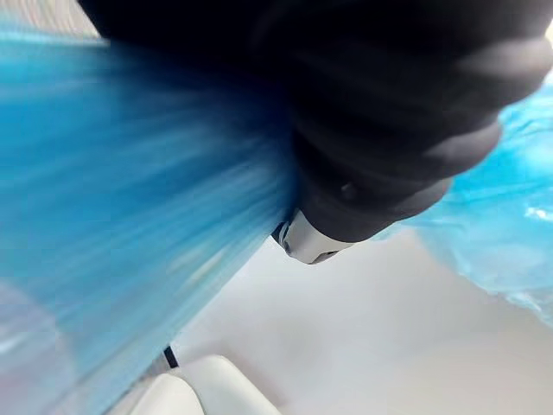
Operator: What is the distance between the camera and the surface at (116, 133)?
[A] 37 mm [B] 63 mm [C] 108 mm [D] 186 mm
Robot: [B]
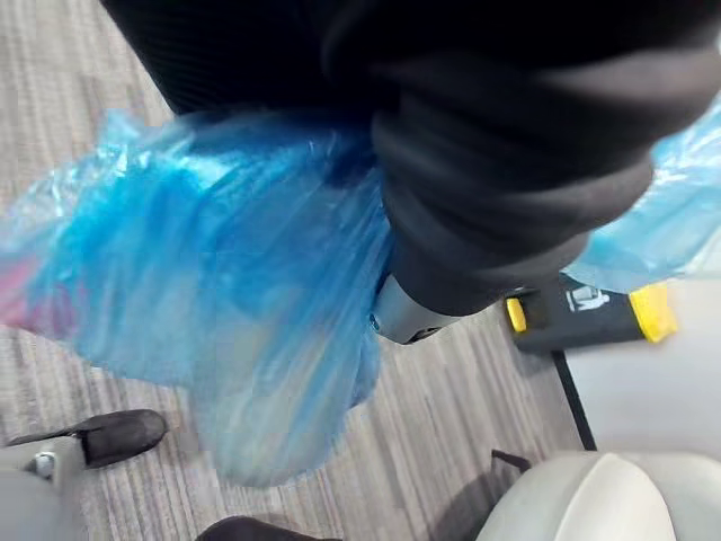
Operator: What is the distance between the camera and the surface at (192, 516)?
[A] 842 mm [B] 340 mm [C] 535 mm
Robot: [C]
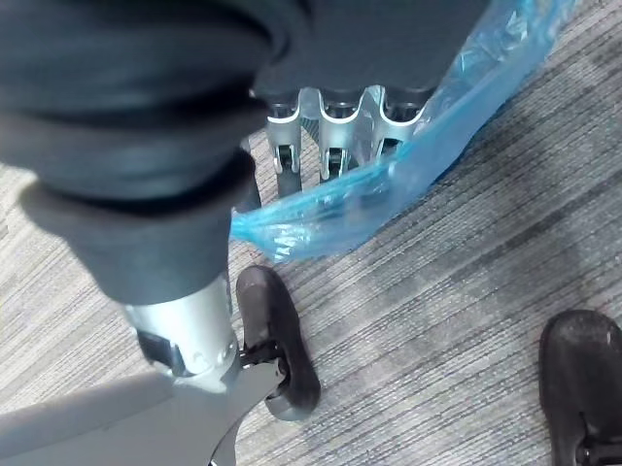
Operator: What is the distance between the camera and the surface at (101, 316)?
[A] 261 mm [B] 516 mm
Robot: [B]
